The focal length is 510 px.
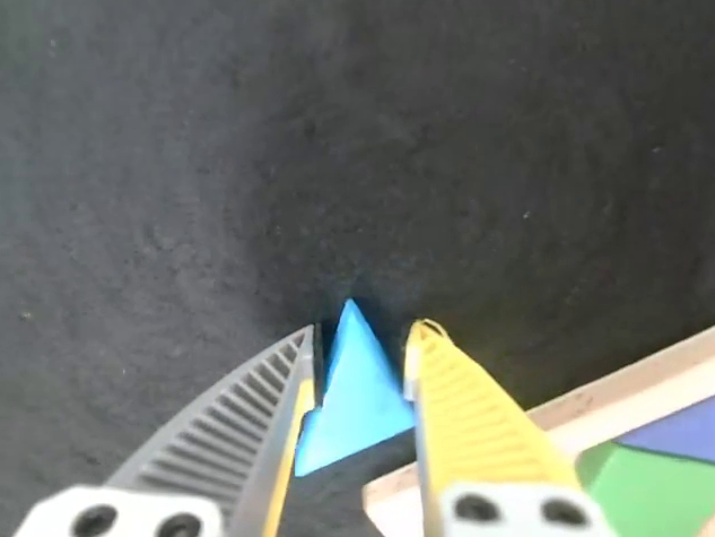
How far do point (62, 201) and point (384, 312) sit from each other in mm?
64

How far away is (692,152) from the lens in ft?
0.293

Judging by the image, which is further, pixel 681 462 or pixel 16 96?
pixel 681 462

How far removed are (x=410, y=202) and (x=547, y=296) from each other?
35 mm

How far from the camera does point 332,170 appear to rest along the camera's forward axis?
90 mm

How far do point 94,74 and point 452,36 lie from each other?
0.185 feet

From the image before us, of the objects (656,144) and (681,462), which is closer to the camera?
(656,144)

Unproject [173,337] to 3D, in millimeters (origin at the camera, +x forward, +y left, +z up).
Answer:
(106, 38, -14)

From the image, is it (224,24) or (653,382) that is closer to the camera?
(224,24)

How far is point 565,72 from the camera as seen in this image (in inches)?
3.28

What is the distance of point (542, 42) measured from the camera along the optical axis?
0.265 feet

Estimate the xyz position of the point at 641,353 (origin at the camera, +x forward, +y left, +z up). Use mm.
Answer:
(112, -60, -18)

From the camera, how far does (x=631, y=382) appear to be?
0.365 feet

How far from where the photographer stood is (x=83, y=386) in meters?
0.111

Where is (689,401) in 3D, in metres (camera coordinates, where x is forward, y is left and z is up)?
(0.110, -0.070, -0.028)

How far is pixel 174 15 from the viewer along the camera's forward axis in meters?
0.076

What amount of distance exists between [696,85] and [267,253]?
0.256ft

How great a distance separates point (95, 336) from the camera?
0.105m

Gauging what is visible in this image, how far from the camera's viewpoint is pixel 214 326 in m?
0.105

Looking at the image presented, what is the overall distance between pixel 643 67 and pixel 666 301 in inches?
1.88
